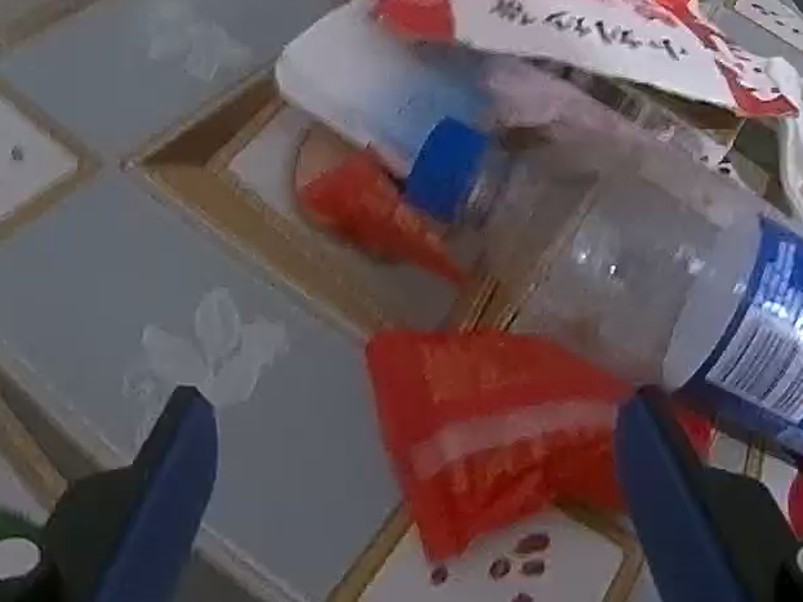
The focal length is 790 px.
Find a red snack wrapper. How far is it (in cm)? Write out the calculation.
Location: (495, 424)
Endpoints: (388, 452), (628, 385)
Span in pixels = sqrt((628 - 388)**2 + (452 - 385)**2) = 249 px
Physical span ~ 6.9 cm
Distance = focal length * physical span / span in pixels = 790 * 6.9 / 249 = 21.9 cm
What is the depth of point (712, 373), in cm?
20.3
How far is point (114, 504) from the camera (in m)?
0.085
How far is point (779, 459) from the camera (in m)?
0.234
